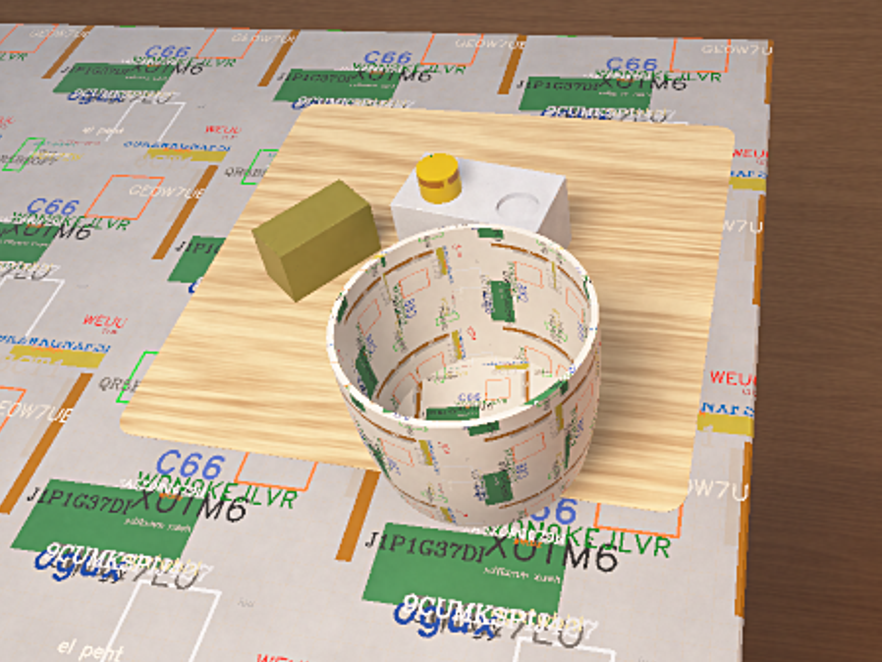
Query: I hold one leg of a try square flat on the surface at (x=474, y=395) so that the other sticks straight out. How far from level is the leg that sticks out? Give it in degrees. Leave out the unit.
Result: 90
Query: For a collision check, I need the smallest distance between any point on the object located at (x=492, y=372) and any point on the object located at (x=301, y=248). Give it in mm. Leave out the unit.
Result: 118
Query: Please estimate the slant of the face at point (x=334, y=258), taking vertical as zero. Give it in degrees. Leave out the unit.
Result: 0
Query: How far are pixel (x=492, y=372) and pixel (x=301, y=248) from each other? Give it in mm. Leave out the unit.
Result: 170
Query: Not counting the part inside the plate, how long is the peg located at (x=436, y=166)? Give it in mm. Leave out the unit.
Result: 22
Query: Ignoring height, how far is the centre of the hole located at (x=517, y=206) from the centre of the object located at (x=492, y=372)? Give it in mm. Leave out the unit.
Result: 153
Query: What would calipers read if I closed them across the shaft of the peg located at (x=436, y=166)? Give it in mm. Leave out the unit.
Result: 31
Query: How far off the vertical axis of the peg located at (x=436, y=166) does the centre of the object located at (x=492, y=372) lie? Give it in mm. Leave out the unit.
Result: 177
